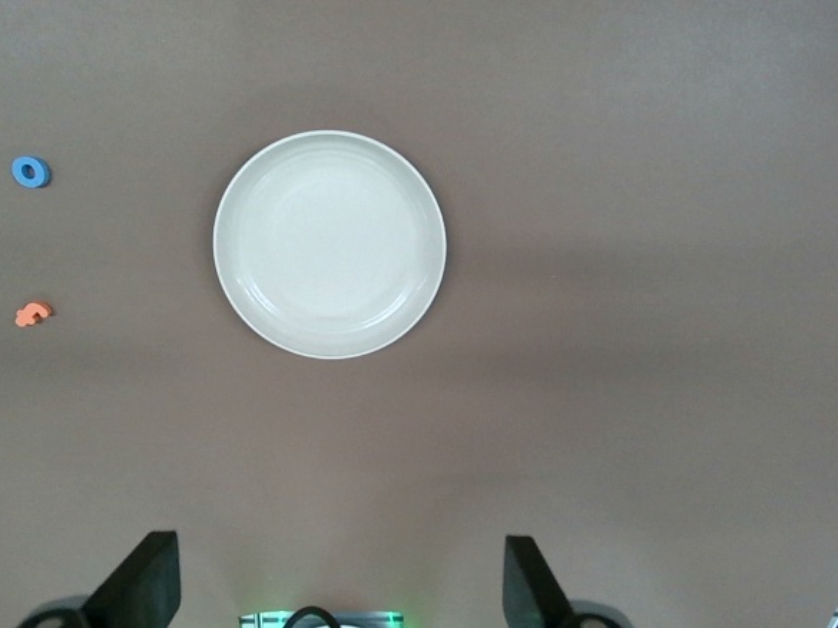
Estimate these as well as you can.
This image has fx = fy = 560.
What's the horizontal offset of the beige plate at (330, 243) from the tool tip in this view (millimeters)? Something like 33 millimeters left.
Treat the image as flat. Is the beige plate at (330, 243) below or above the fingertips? The beige plate at (330, 243) appears above the fingertips in the image.
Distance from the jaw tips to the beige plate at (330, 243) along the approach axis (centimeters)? About 34.2 centimeters.
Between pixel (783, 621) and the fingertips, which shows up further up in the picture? In the picture, the fingertips appear further up.
